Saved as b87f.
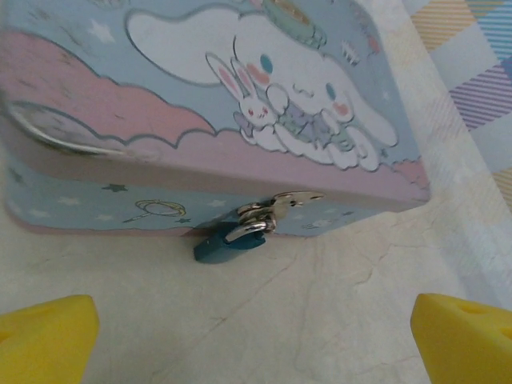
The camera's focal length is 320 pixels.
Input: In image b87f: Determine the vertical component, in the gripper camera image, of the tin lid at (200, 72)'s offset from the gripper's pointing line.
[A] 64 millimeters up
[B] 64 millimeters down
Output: [A] 64 millimeters up
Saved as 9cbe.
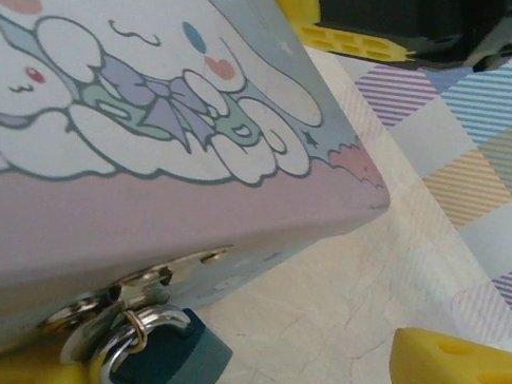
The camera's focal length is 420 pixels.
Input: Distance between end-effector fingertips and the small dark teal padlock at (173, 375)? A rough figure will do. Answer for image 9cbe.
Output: 20 millimeters
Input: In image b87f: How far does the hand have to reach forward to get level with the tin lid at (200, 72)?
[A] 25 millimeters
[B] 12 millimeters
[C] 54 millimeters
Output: [A] 25 millimeters
